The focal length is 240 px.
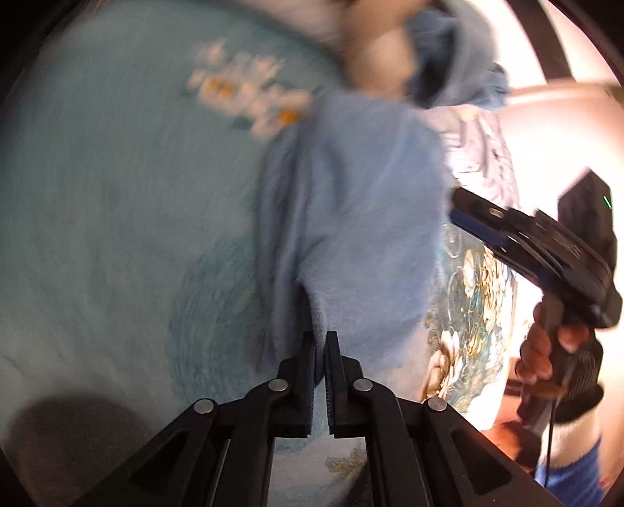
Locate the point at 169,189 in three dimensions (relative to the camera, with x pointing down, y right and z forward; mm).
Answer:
(-53, -96, 130)

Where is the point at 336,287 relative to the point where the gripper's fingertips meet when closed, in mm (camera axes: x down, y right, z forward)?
(-24, 15, 26)

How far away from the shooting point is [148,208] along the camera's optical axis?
0.401 feet

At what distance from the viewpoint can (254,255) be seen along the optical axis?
0.16 m

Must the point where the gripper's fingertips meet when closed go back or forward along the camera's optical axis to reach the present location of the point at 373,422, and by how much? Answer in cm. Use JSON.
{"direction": "back", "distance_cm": 7.2}

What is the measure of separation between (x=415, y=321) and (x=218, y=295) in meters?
0.16

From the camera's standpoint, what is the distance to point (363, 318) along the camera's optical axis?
172mm

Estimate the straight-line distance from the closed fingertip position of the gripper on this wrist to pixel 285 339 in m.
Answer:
0.03

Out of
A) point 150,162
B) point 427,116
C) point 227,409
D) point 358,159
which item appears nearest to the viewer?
point 227,409

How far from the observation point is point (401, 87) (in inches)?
7.82

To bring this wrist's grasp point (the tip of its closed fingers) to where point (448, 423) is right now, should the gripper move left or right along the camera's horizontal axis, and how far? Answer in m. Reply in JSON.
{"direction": "right", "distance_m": 0.041}

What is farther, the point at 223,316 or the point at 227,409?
the point at 223,316

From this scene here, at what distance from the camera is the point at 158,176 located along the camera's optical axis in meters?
0.13

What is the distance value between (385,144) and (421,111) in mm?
202

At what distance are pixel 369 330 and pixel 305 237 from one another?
86 mm

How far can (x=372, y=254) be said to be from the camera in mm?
172

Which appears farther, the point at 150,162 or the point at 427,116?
the point at 427,116

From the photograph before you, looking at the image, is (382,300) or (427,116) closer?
(382,300)

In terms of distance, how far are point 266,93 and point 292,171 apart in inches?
3.68

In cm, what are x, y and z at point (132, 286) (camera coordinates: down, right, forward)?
(0.9, -11.2, 11.5)

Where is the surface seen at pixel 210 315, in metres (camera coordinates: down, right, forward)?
(0.029, -0.067, 0.143)

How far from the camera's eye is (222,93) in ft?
0.49

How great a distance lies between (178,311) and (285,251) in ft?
0.26

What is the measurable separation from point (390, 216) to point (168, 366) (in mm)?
195

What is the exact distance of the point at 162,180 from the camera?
0.13 metres

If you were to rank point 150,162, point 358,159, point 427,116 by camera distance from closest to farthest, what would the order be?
point 150,162 → point 358,159 → point 427,116

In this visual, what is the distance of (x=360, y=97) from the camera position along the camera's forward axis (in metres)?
0.17
